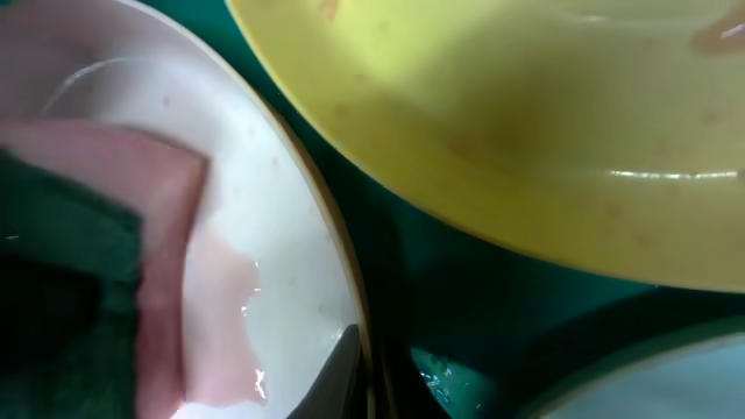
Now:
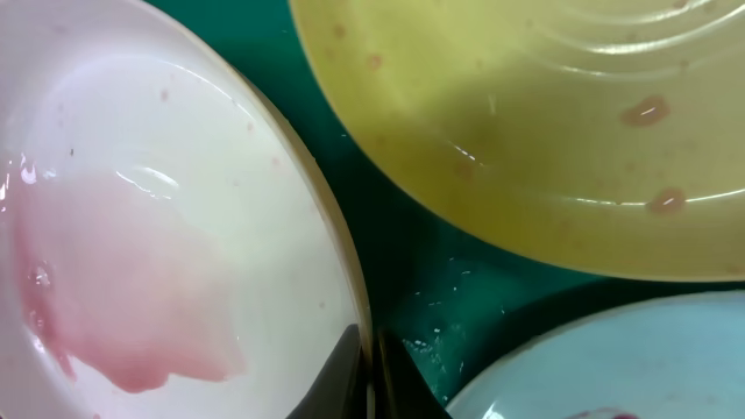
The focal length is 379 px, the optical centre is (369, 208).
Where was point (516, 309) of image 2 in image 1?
[547, 329]
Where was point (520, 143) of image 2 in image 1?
[538, 101]
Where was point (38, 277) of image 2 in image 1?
out of view
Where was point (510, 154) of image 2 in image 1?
[524, 117]
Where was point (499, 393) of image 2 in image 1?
out of view
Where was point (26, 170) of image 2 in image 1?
out of view
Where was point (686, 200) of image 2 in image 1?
out of view
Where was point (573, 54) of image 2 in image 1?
out of view
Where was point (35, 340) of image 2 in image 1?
out of view
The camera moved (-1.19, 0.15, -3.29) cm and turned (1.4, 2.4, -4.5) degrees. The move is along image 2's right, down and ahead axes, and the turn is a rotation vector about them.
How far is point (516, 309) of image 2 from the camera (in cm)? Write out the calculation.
In image 1: (547, 329)
Lens distortion: small
Corrected for the turn = (547, 329) rotated by (-1.4, -2.4, 4.5) degrees = (519, 350)
Shift in y = 350 - 309 = 41 px
Pixels from centre = 350 - 208 = 142 px
Depth = (focal length * move down - pixels from centre * move ahead) / shift = (379 * 0.15 - 142 * (-3.29)) / 41 = (56.85 - (-467.18)) / 41 = 524.03 / 41 = 12.8 cm
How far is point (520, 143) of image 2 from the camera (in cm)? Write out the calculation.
In image 1: (538, 101)
Lens distortion: small
Corrected for the turn = (538, 101) rotated by (-1.4, -2.4, 4.5) degrees = (526, 125)
Shift in y = 125 - 143 = -18 px
Pixels from centre = 125 - 208 = -83 px
Depth = (focal length * move down - pixels from centre * move ahead) / shift = (379 * 0.15 - (-83) * (-3.29)) / (-18) = (56.85 - 273.07) / (-18) = -216.22 / (-18) = 12.0 cm
